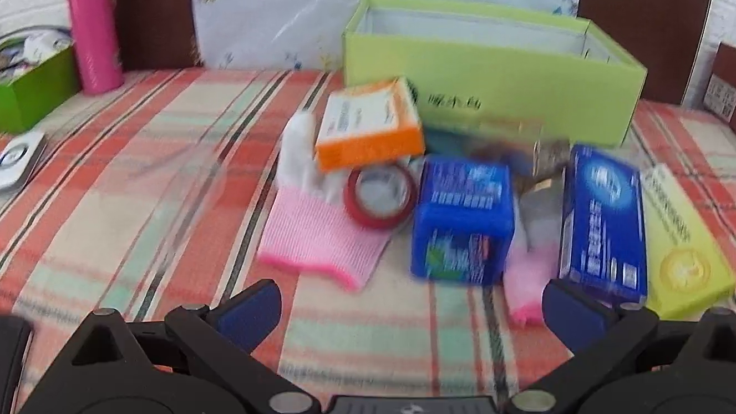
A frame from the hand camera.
The distance from the camera to the blue pack near x=465, y=223 comes out to 0.212 metres.
Measured from the camera, the green box near x=483, y=67 is 0.335 metres away.
The estimated width of the blue pack near x=465, y=223 is 0.053 metres.
The 3D distance between the green box near x=483, y=67 and the blue pack near x=465, y=223 comes to 0.174 metres.
Measured from the camera, the red tape roll near x=378, y=193 is 0.274 metres away.
